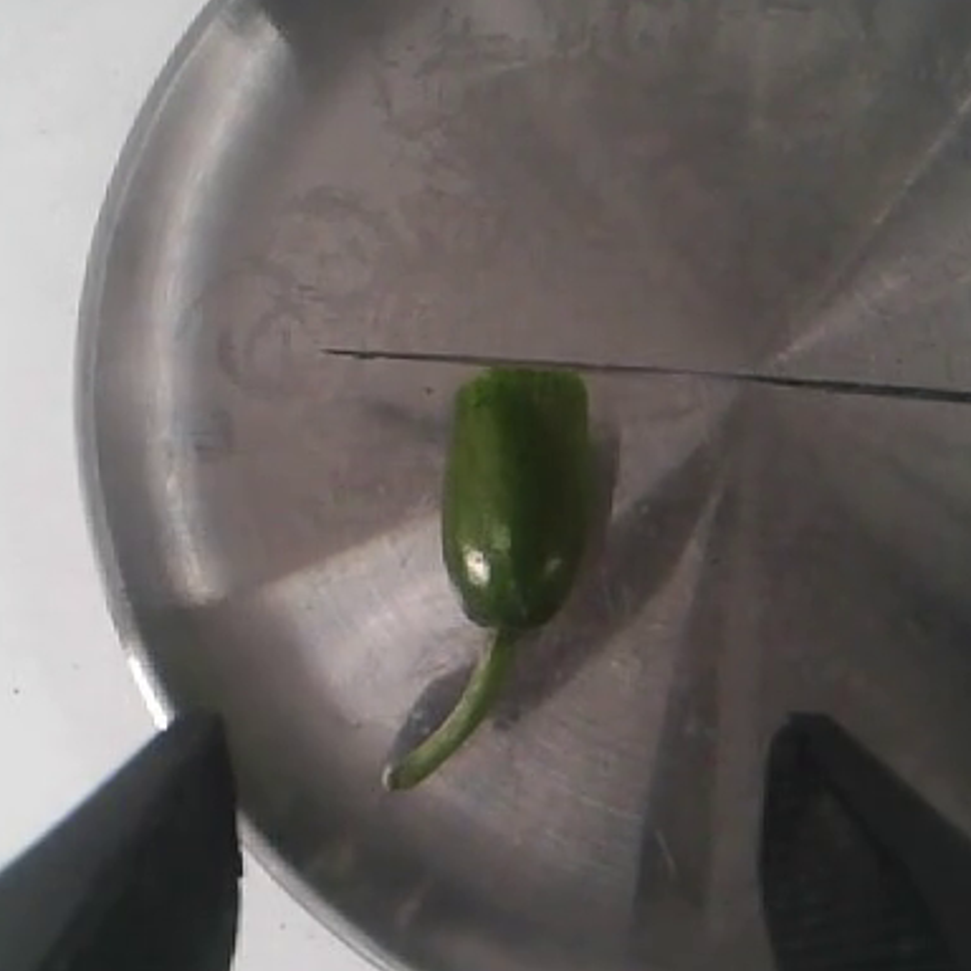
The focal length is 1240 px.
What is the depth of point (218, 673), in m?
0.231
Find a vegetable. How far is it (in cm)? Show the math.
Location: (517, 499)
Edge pixels: (472, 735), (540, 369)
Span in the image = sqrt((540 - 472)**2 + (735 - 369)**2) = 372 px
Physical span ~ 6.9 cm
Distance from the camera = focal length * physical span / span in the image = 1240 * 6.9 / 372 = 23.0 cm
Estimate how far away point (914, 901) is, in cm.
8.4
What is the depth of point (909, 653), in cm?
23.5
